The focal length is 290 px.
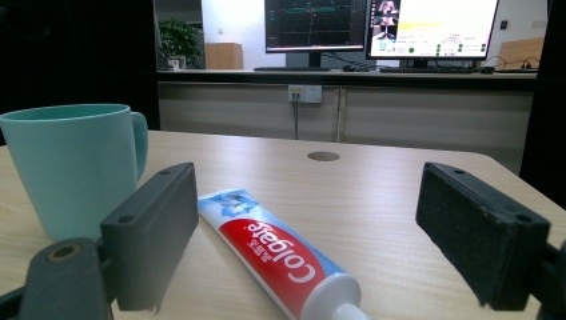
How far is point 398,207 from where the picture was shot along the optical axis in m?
0.283

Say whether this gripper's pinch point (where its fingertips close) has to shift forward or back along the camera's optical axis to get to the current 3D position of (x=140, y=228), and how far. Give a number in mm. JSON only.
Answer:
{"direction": "back", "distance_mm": 48}

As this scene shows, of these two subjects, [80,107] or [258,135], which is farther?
[258,135]

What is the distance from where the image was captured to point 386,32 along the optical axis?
1530 mm

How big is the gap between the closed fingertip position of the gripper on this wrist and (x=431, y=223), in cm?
4.5

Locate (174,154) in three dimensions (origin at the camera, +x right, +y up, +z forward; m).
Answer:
(-0.170, 0.011, 0.458)

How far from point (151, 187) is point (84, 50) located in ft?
4.914

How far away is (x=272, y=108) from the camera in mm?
1490

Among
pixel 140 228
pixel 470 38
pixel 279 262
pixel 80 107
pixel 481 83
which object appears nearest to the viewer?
pixel 140 228

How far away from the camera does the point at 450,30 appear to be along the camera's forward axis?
4.607 ft

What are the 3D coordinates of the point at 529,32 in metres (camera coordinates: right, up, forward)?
(2.464, 1.276, 2.866)

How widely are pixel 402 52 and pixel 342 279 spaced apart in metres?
1.640

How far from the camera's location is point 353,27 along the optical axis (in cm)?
160.5

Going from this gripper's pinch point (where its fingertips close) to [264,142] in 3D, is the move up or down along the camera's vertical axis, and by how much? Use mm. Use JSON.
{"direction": "up", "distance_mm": 42}

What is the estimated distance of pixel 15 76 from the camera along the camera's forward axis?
1237mm

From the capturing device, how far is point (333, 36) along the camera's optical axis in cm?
165.3

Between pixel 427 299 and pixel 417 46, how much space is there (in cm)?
160.0

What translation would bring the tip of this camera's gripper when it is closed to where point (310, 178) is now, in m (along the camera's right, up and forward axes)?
(0.026, -0.013, 0.244)

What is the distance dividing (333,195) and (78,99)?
141.3 cm

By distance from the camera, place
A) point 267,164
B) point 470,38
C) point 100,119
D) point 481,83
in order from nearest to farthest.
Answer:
point 100,119 < point 267,164 < point 481,83 < point 470,38

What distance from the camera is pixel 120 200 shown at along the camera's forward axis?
9.42 inches

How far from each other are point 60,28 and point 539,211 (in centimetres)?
160.6

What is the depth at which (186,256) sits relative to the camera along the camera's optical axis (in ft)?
0.695

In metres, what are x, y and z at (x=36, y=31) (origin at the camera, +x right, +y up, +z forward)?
(-1.027, 0.542, 1.206)

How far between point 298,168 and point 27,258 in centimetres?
28.2

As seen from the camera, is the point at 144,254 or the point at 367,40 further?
the point at 367,40

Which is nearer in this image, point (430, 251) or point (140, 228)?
point (140, 228)
